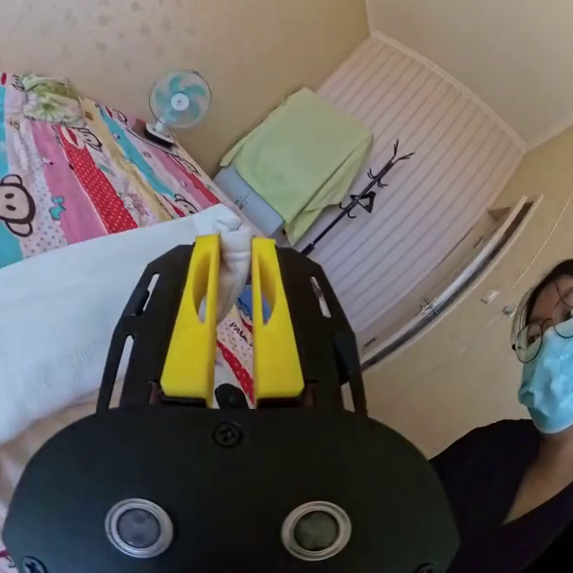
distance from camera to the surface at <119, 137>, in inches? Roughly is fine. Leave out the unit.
36
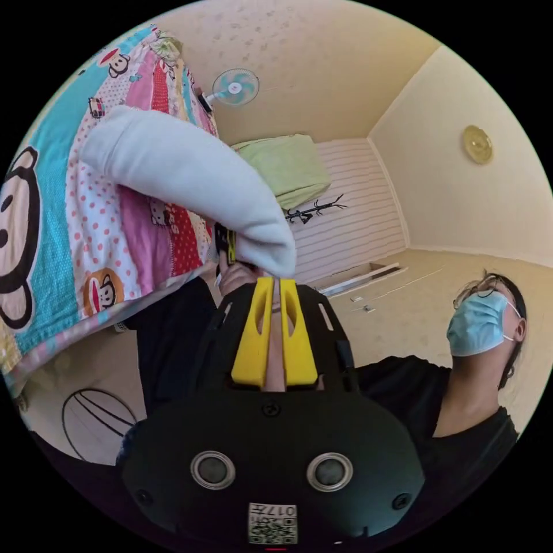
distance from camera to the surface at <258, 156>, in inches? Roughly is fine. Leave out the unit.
76
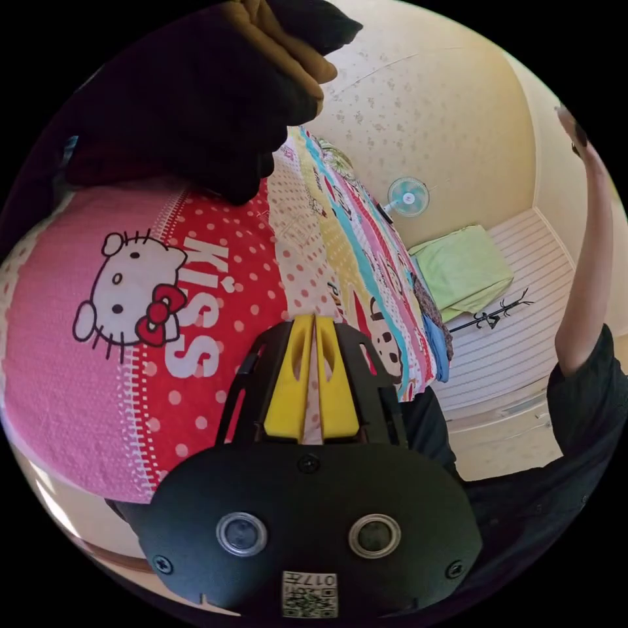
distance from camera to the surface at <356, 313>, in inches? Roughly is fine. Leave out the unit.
12
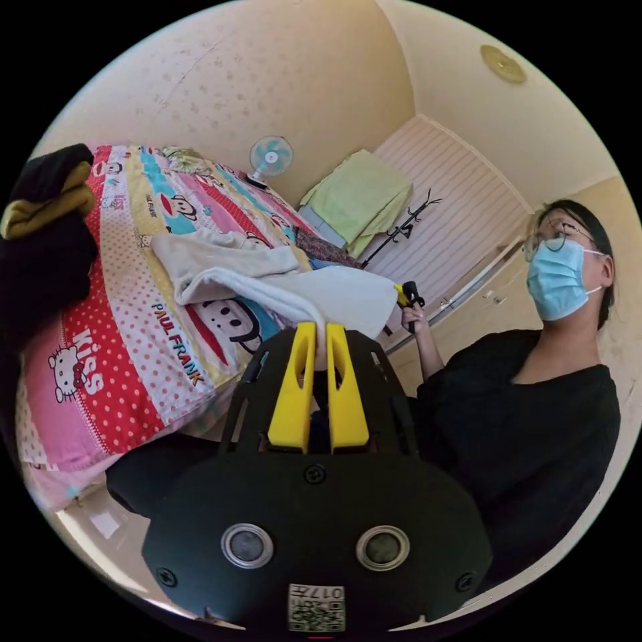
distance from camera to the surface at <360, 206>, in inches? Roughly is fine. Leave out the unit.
88
